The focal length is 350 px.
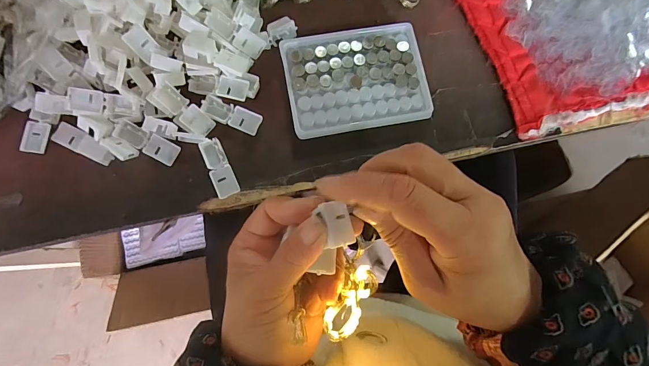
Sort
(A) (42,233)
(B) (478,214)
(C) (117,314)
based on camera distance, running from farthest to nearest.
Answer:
(C) (117,314)
(A) (42,233)
(B) (478,214)

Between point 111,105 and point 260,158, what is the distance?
0.137 m

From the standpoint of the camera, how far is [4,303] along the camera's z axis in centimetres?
97.2

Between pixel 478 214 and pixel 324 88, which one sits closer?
pixel 478 214

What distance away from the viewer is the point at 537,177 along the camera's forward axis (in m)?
0.816

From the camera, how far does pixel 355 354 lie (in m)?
0.244

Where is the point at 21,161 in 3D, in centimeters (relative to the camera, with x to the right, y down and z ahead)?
(-26.6, -1.9, 30.8)

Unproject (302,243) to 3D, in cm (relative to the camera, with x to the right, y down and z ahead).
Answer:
(-1.3, 3.5, 20.2)

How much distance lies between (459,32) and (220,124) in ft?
0.853

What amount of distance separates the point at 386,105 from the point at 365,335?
20.2 centimetres

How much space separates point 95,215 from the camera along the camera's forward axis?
0.312 meters

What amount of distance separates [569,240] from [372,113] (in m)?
0.184

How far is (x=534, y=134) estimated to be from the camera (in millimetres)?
340

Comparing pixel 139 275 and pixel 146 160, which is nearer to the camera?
pixel 146 160

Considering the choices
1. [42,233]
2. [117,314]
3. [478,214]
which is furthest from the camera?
[117,314]

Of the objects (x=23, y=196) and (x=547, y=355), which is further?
(x=23, y=196)

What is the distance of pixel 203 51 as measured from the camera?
1.006ft

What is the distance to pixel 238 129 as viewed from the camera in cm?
32.4

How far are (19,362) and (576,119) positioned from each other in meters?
1.320

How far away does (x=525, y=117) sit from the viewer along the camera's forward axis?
342 millimetres

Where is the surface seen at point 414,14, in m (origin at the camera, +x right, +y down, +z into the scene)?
(0.092, -0.174, 0.362)

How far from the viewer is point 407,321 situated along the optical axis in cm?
29.3

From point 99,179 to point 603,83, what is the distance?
494 millimetres
